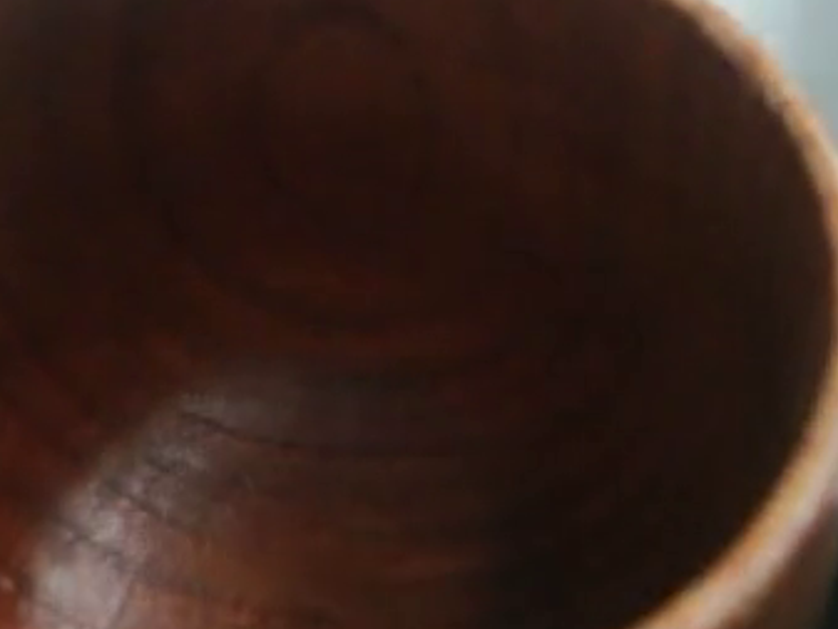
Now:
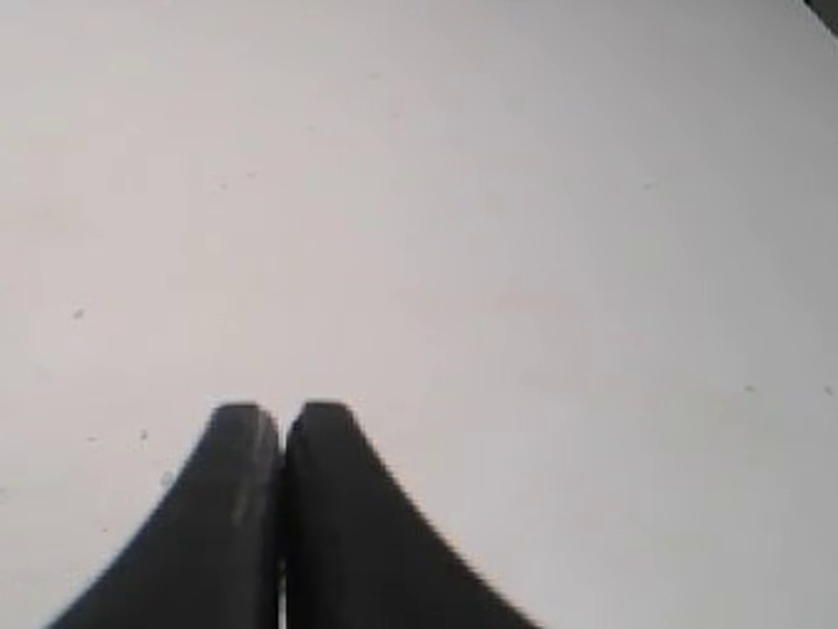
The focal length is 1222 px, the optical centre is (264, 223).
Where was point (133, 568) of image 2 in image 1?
on the gripper
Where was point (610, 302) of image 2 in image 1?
out of view
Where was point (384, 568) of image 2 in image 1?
on the gripper
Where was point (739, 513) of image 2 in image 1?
out of view
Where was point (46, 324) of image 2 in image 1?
out of view
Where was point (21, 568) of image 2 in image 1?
out of view
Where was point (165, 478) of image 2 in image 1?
out of view
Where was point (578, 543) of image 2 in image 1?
out of view
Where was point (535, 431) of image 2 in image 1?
out of view
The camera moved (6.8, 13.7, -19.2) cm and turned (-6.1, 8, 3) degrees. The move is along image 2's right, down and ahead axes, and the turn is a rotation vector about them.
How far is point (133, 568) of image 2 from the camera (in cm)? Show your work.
In image 1: it moves with the camera, so can't triangulate
Estimated depth ≈ 9.0 cm
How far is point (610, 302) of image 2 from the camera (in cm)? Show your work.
In image 1: out of view, so can't triangulate
Estimated depth ≈ 43.9 cm
